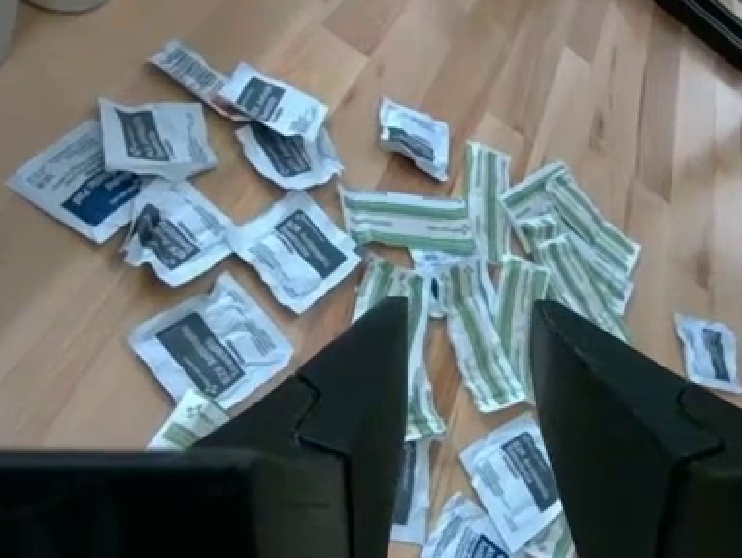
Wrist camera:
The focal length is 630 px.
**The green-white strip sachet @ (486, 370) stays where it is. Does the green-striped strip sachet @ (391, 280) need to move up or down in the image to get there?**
down

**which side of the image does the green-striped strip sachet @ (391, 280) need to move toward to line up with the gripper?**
right

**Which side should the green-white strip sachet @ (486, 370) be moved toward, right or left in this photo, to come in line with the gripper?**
left

